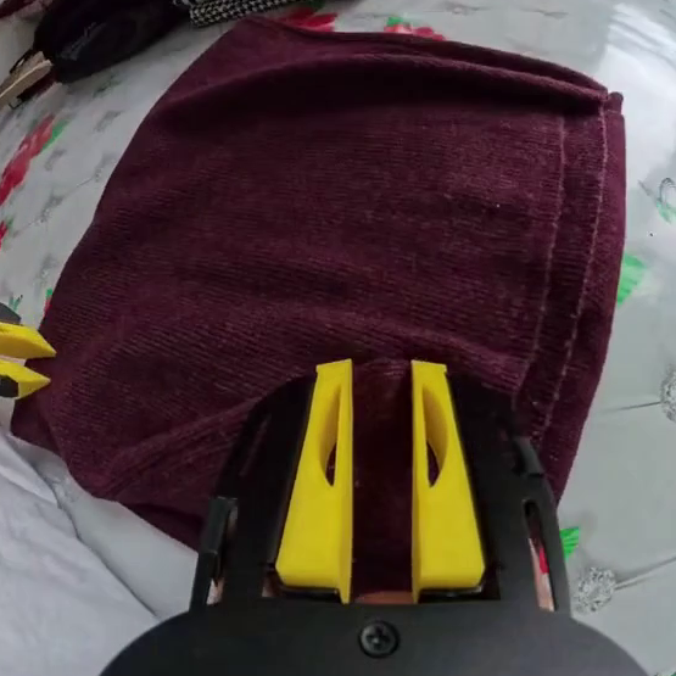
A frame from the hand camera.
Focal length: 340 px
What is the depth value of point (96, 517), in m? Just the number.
0.231
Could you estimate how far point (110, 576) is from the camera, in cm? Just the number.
21.3
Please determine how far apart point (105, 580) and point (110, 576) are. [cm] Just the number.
0.9
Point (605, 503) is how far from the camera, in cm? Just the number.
15.5
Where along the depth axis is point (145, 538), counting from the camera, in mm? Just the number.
215
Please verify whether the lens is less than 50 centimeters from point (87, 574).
Yep.
